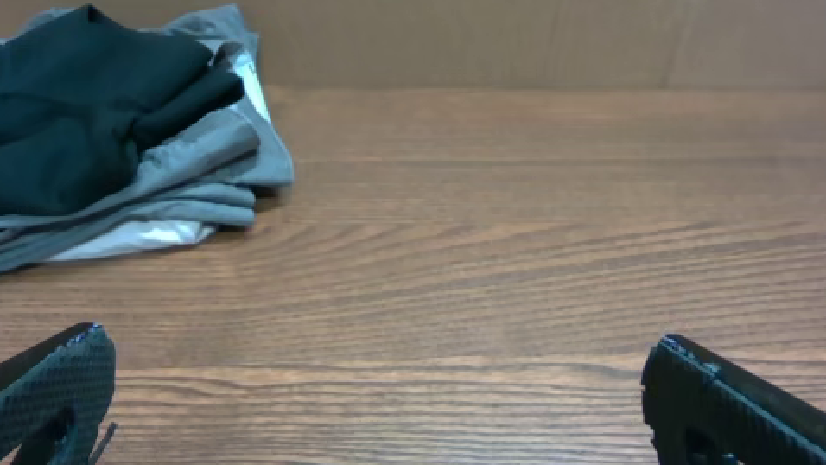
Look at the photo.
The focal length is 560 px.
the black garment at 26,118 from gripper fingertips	34.9 centimetres
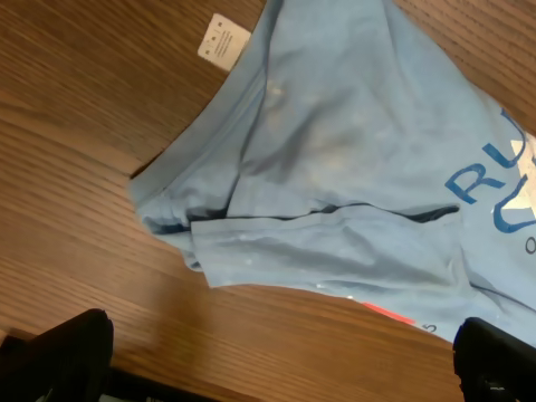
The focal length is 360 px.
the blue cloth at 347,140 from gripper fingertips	17.9 centimetres
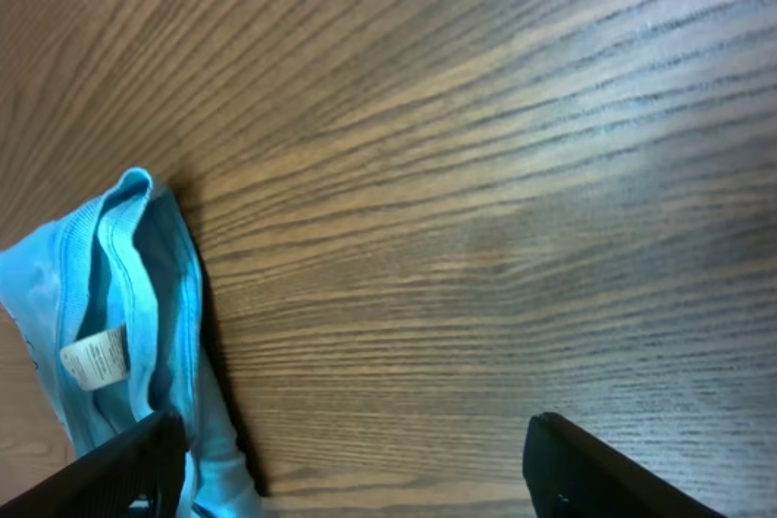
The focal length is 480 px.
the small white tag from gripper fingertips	20.8 centimetres
